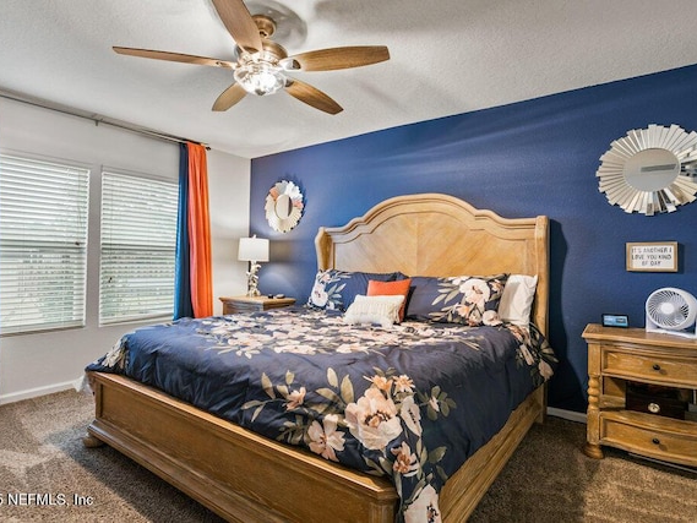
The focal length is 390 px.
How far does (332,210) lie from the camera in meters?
4.23

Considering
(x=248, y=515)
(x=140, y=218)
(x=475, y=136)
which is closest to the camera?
(x=248, y=515)

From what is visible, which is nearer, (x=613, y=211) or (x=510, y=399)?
(x=510, y=399)

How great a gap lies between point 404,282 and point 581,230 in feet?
4.32

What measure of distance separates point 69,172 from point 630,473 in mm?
4617

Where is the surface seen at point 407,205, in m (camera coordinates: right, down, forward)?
(0.54, -0.52, 3.59)

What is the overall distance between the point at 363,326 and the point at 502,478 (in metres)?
1.14

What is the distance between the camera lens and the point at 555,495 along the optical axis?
6.21 feet

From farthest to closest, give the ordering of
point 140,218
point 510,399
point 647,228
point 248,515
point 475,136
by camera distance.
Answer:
point 140,218 > point 475,136 > point 647,228 > point 510,399 > point 248,515

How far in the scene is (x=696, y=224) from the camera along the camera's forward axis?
96.9 inches

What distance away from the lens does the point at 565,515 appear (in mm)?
1745

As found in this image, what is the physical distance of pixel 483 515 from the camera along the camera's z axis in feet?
5.65

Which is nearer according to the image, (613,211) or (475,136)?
(613,211)

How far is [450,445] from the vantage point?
138 cm

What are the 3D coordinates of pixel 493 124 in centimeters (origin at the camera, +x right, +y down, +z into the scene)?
(119, -113, 322)

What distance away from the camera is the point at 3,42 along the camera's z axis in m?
2.35

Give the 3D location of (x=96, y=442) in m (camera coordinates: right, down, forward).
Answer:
(-1.48, 1.06, 2.30)

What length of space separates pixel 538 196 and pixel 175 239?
140 inches

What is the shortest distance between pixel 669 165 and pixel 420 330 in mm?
1926

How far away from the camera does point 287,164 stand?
15.2 feet

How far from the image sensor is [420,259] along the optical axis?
346 centimetres

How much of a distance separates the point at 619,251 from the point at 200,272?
3837 millimetres

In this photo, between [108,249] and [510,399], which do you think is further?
[108,249]
